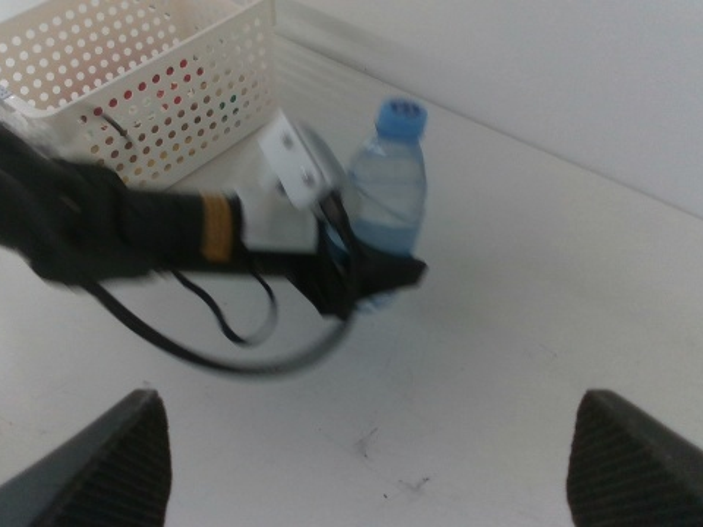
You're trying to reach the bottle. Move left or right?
Right.
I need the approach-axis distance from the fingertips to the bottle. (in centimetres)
Approx. 31.7 centimetres.
